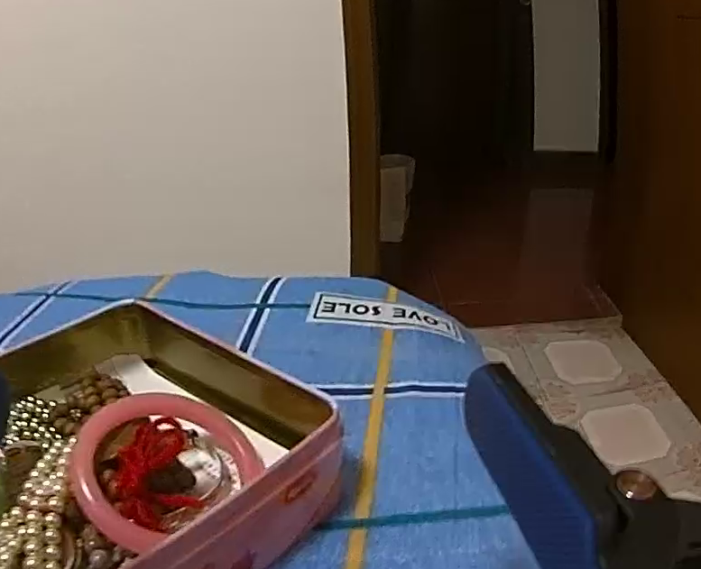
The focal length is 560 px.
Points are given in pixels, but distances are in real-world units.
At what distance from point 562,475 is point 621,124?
1650mm

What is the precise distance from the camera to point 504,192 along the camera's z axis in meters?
2.777

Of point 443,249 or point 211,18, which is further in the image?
point 443,249

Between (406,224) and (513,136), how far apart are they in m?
1.047

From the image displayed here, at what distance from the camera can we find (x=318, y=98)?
121.3 cm

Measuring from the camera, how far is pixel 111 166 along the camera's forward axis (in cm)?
125.1

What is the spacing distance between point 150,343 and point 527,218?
2.308m

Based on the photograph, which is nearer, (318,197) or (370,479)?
(370,479)

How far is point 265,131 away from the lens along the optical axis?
4.059 feet

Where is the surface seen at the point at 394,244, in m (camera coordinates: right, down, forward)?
(0.170, -0.148, 2.110)

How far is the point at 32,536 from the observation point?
162 mm

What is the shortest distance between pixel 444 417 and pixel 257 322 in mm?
133

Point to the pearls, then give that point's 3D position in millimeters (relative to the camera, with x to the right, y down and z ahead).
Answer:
[32,552], at (-105, 101, 157)

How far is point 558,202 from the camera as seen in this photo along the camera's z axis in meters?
2.626

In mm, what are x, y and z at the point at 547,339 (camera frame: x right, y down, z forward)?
(548, 161, 1463)

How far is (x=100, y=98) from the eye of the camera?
117.6cm

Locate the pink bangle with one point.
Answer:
(90,484)

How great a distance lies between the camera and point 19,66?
112.1cm

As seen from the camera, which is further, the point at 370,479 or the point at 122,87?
the point at 122,87
